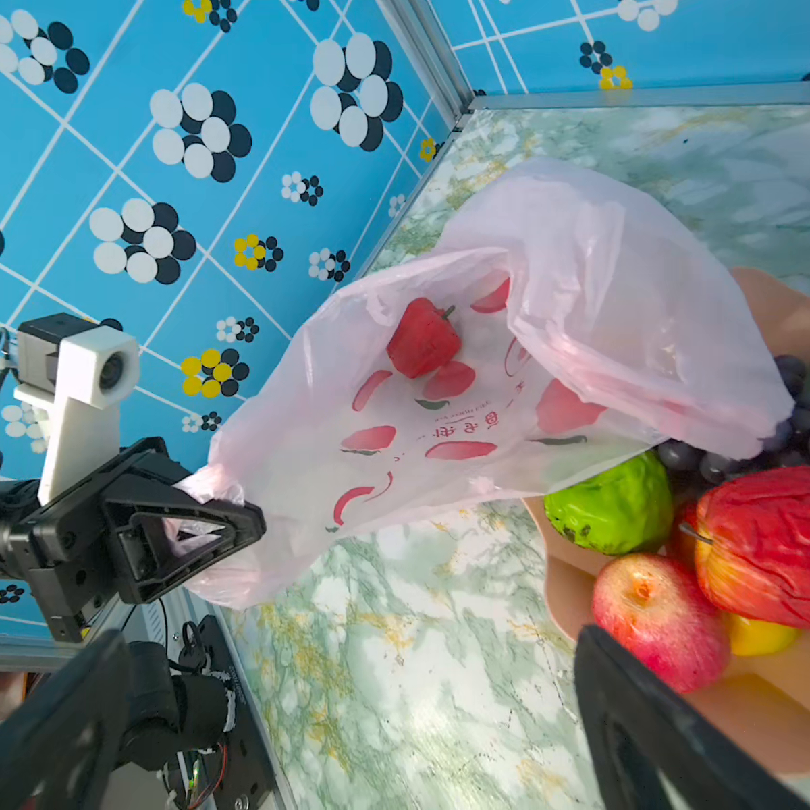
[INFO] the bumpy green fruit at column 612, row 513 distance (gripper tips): 9 inches.
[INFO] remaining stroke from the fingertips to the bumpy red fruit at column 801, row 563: 3 inches.
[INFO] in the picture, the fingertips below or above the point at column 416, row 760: Above.
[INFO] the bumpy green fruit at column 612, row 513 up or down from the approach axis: Down.
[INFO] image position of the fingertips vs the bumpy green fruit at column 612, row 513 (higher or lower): Lower.
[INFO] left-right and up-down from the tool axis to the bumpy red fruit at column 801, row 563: 7 inches right, then 2 inches down.
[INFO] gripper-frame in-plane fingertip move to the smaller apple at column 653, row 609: 6 inches right, then 4 inches down.
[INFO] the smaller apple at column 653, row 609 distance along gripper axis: 4 inches.
